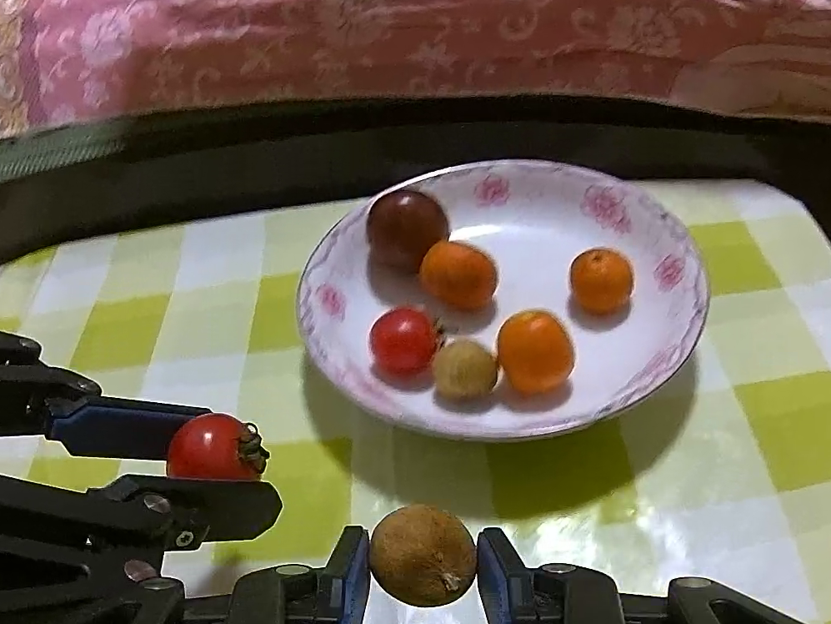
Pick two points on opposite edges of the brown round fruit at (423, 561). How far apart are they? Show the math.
Actual size ~ 2.4 cm
Edges: (423, 505), (423, 608)
Size in the image = 608 - 505 = 103 px
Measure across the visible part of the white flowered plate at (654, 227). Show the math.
Actual size ~ 18.1 cm
Edges: (297, 318), (708, 283)
Size in the image = sqrt((708 - 297)**2 + (318 - 283)**2) = 412 px
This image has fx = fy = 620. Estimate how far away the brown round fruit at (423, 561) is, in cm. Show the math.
Depth = focal length * actual size / size in the image = 620 * 2.4 / 103 = 14.4 cm
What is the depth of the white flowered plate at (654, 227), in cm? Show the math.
Depth = focal length * actual size / size in the image = 620 * 18.1 / 412 = 27.2 cm
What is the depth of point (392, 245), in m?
0.294
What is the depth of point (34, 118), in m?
0.348
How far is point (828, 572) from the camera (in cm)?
19.0
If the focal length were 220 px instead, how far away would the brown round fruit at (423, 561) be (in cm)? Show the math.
Depth = focal length * actual size / size in the image = 220 * 2.4 / 103 = 5.1 cm
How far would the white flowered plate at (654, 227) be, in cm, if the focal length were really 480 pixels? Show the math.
Depth = focal length * actual size / size in the image = 480 * 18.1 / 412 = 21.1 cm
